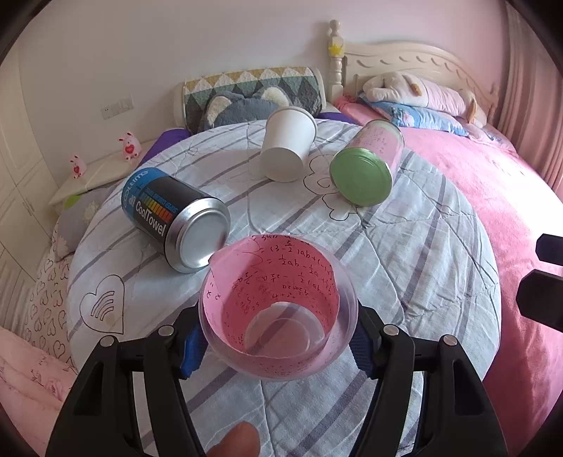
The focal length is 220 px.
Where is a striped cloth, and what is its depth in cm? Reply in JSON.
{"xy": [417, 256], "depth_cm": 16.6}
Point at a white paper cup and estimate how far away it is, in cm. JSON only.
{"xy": [290, 135], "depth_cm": 23.8}
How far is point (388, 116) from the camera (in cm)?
82.4
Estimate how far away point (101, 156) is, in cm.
108.3
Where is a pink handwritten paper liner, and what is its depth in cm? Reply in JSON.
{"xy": [263, 270], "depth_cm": 11.1}
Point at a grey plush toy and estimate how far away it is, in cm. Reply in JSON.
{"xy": [227, 108], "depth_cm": 80.5}
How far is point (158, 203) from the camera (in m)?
0.147
